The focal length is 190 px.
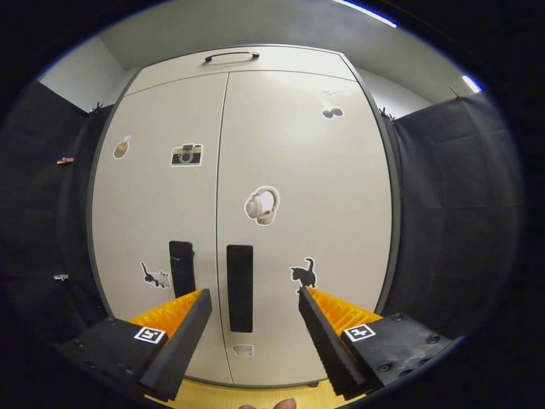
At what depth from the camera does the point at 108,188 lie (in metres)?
0.233

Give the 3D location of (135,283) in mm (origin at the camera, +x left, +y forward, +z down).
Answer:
(230, 216, 154)

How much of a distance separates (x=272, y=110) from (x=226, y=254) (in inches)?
9.51

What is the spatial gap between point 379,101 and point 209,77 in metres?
1.155

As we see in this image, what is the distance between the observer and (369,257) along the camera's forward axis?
22.7cm

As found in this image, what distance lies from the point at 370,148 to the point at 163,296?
16.55 inches

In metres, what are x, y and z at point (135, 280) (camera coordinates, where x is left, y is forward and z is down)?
(0.226, 0.217, 0.147)

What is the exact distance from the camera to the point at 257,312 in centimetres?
21.7

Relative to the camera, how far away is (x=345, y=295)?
0.727ft

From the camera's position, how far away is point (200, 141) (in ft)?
0.789

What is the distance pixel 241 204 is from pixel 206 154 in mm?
97

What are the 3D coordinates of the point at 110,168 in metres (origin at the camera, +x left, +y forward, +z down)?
(0.303, 0.236, -0.082)

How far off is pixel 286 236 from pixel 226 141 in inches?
6.73

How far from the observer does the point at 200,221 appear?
228mm

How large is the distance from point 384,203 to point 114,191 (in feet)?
1.455

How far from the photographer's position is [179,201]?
0.754 feet

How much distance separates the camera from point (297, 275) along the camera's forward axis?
0.224m

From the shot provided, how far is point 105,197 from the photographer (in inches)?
9.15
